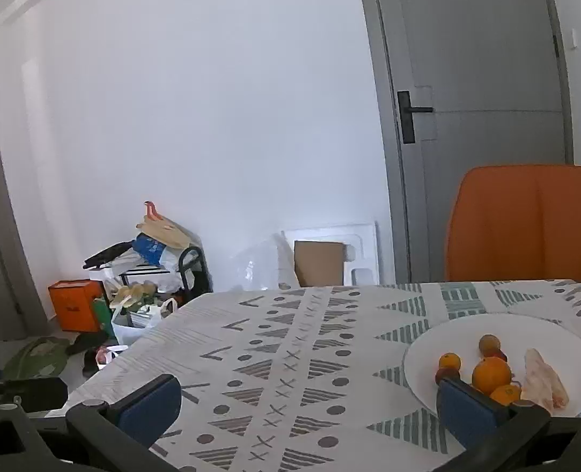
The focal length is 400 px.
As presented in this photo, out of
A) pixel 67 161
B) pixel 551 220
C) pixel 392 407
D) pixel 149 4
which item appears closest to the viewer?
pixel 392 407

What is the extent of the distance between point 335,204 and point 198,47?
1.08m

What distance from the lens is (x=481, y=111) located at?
5.167 ft

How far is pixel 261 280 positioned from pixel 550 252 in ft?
4.33

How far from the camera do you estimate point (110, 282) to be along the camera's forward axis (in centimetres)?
215.6

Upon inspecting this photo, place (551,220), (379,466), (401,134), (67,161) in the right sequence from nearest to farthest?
(379,466) → (551,220) → (401,134) → (67,161)

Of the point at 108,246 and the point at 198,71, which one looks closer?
the point at 198,71

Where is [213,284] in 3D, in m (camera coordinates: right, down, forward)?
(-0.429, 0.263, 2.208)

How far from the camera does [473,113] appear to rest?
62.48 inches

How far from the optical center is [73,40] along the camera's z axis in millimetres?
2065

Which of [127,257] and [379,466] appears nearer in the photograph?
[379,466]

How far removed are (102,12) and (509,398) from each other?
103.39 inches

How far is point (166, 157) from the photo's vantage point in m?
2.10

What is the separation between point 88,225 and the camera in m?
2.39

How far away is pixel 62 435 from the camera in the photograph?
7.1cm

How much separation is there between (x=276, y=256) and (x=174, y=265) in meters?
0.53

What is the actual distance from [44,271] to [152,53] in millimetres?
1705

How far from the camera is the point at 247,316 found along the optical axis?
2.087 feet

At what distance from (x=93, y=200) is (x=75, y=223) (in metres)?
0.25

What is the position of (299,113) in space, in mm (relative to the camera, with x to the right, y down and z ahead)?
(39, -576, 1834)

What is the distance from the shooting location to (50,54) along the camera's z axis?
213.8 centimetres

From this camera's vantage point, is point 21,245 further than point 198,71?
Yes

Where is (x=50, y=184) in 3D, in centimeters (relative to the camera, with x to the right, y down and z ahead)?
(-165.8, -39.8, 241.3)
